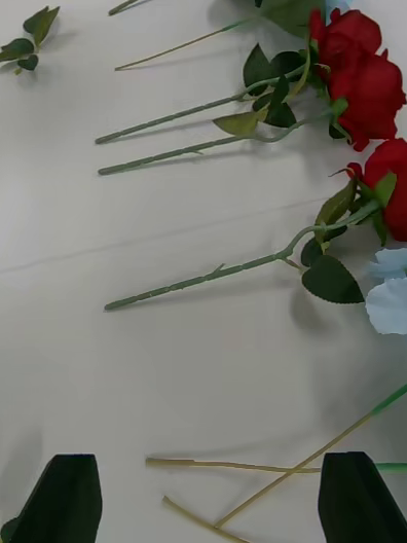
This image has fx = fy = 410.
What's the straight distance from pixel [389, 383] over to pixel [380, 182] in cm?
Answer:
15.4 cm
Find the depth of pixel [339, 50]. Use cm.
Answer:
38.2 cm
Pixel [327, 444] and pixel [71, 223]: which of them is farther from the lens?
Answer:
pixel [71, 223]
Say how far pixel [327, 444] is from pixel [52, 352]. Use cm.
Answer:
24.2 cm
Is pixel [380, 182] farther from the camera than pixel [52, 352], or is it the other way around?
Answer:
pixel [52, 352]
